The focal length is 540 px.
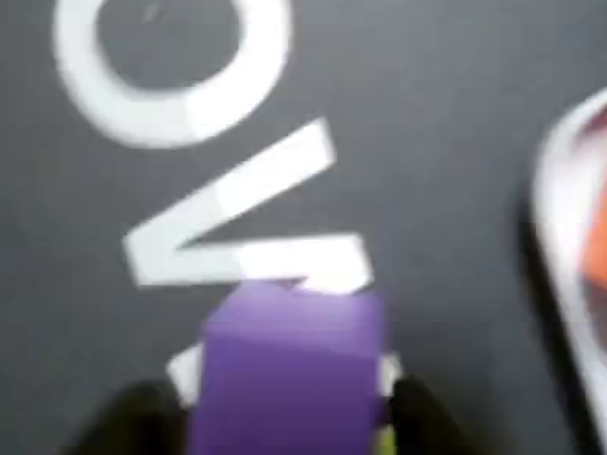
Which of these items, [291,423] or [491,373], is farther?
[491,373]

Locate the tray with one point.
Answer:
[575, 152]

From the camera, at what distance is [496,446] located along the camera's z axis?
95 millimetres

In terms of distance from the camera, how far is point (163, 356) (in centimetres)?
9.8

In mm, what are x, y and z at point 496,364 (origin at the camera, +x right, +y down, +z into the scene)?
(33, 23, 93)

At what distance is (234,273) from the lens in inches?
3.69

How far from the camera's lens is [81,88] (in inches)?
3.55

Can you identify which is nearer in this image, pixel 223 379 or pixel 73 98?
pixel 223 379

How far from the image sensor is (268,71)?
8.7 centimetres

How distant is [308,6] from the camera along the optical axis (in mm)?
84

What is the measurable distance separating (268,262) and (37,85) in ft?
0.161

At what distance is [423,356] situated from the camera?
0.307 feet

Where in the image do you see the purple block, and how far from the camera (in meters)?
[287,423], 0.070 meters

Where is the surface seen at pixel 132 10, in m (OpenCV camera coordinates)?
(-0.028, -0.036, 0.087)

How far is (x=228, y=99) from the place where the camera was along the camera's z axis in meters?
0.088

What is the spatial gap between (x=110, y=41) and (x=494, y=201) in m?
0.069

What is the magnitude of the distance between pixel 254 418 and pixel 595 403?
50mm

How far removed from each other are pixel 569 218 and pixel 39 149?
89 millimetres
